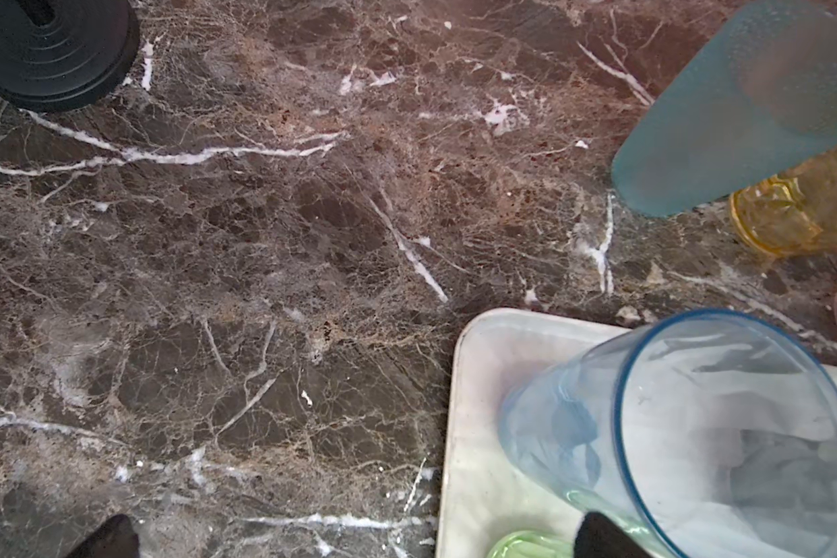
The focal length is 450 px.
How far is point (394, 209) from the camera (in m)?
0.317
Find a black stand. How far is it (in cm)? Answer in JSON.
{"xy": [56, 27], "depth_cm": 31.7}
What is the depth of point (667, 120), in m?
0.269
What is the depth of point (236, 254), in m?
0.303
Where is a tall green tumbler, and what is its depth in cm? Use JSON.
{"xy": [776, 91], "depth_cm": 21.8}
